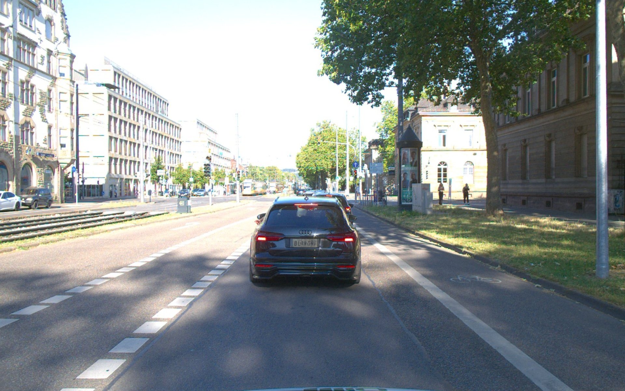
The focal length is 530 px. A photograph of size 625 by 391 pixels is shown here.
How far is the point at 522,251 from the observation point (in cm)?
1186

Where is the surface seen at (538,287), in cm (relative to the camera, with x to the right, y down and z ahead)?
(363, 149, 865)

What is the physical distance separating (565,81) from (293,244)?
83.1 feet

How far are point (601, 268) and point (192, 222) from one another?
62.8 ft

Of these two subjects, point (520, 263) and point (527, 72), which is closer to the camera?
point (520, 263)

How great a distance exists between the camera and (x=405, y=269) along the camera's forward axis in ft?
34.2

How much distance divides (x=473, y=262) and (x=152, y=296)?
23.2 feet

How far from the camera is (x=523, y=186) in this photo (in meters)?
34.1

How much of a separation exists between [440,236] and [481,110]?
9722 millimetres

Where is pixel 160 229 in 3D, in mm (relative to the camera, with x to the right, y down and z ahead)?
(-5936, 1350, 19831)

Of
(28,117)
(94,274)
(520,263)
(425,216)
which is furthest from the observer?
(28,117)

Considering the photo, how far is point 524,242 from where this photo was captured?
533 inches

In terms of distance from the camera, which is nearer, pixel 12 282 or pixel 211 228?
pixel 12 282

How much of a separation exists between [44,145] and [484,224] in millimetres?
47184

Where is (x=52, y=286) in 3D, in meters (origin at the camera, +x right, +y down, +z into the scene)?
(-4.22, 1.42, 8.35)

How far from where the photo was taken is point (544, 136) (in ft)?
102

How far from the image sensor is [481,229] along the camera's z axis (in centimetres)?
1807

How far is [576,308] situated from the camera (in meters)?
7.10

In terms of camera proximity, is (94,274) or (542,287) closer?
(542,287)

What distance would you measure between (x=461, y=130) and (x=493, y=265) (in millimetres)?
58552

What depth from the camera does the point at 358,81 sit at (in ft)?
89.0

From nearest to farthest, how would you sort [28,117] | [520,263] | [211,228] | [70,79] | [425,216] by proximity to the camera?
[520,263] → [211,228] → [425,216] → [28,117] → [70,79]

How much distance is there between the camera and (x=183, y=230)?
1980 centimetres
